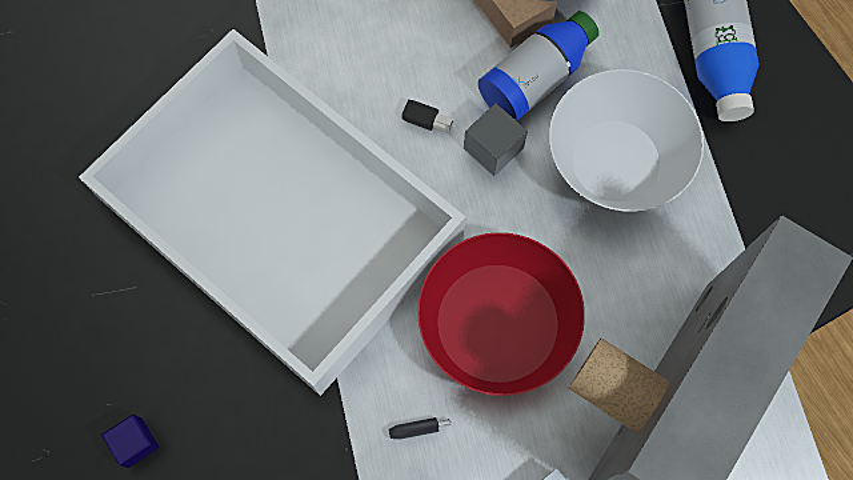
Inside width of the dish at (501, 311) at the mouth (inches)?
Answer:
approx. 5.2 inches
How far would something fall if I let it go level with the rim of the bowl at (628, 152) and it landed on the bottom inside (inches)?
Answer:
approx. 1.9 inches
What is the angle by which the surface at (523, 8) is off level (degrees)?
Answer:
approx. 0 degrees
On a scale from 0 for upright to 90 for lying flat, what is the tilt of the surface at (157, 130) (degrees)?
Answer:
approx. 0 degrees
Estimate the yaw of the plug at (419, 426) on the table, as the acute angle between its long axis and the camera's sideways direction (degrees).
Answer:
approx. 11 degrees
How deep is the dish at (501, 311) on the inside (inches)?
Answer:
approx. 1.5 inches
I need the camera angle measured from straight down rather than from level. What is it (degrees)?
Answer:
approx. 18 degrees
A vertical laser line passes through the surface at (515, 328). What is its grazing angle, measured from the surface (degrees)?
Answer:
approx. 90 degrees
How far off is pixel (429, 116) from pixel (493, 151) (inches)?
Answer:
approx. 3.0 inches
